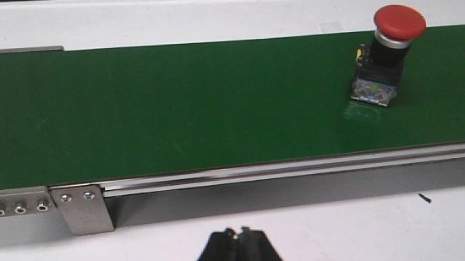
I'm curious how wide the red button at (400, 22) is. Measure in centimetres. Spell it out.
four centimetres

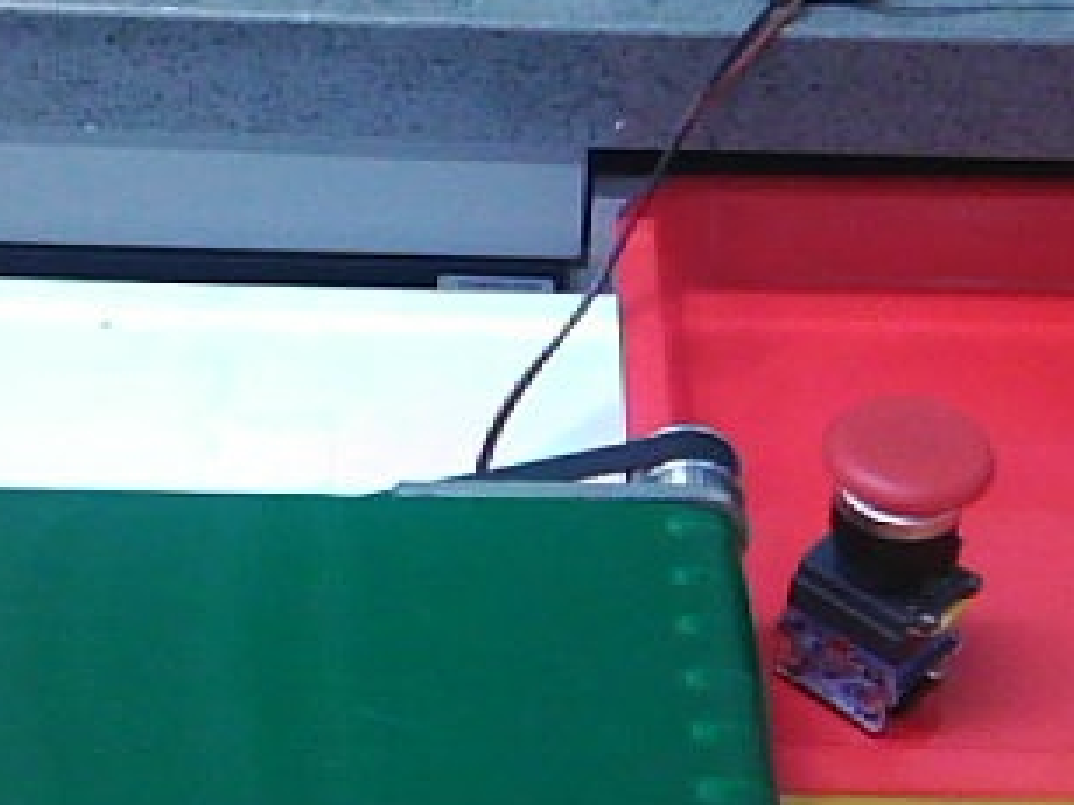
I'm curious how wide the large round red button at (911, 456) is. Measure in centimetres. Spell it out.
four centimetres

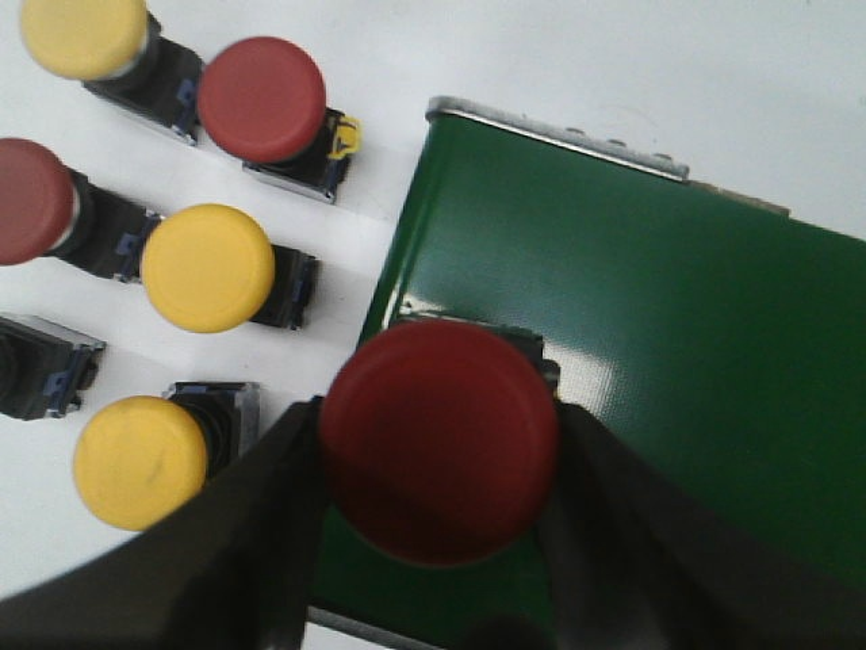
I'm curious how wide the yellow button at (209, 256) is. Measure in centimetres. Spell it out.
four centimetres

